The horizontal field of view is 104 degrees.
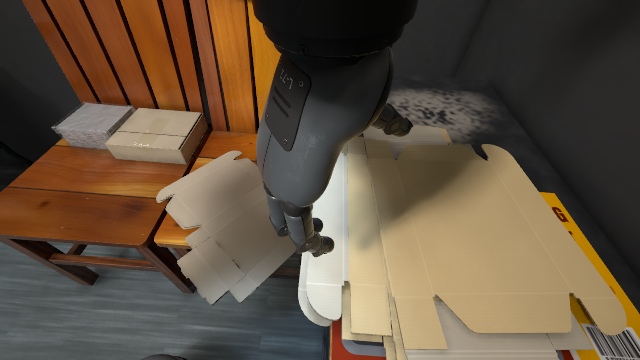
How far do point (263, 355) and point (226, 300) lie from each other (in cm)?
25.1

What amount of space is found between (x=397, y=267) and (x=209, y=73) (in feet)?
2.81

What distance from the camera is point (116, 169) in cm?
83.8

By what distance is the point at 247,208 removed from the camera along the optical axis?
0.76m

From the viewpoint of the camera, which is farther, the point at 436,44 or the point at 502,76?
the point at 436,44

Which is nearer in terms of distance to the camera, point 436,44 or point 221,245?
point 221,245

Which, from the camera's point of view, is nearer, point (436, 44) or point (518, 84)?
point (518, 84)

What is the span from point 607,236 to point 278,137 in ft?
1.79

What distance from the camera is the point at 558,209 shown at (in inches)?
15.39

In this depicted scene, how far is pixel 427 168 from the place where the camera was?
41.2cm

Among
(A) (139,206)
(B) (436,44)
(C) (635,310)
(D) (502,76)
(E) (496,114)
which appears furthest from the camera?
(B) (436,44)

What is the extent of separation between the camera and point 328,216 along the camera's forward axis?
0.35m

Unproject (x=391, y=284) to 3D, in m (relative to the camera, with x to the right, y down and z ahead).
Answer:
(0.081, 0.119, 0.289)

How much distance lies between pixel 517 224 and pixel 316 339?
0.85m

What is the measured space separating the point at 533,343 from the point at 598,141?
0.37 meters

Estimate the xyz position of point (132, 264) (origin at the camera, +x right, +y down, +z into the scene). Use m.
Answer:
(-0.626, 0.282, 0.847)

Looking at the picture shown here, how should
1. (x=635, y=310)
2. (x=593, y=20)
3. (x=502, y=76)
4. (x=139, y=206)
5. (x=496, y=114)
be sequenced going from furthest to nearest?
(x=139, y=206), (x=502, y=76), (x=496, y=114), (x=593, y=20), (x=635, y=310)

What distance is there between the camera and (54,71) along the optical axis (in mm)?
992

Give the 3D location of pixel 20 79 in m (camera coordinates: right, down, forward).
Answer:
(-1.212, -0.407, 1.027)

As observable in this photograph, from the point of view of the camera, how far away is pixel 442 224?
0.34 metres

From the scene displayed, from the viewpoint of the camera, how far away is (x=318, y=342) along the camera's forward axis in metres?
0.94

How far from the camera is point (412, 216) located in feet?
1.15

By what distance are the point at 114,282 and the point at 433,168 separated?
1.28 metres
